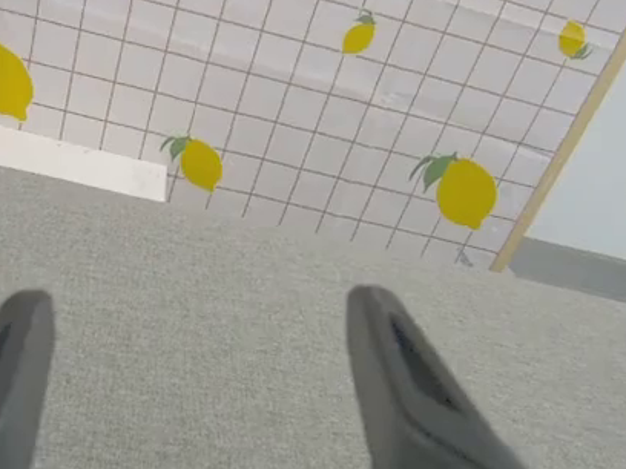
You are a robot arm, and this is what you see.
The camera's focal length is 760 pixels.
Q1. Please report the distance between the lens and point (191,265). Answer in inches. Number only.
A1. 13.2

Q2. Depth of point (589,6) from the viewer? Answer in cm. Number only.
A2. 83.8

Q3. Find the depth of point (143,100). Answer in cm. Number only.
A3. 81.4

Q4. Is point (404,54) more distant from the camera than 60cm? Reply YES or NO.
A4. YES

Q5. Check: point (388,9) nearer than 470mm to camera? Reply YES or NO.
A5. NO

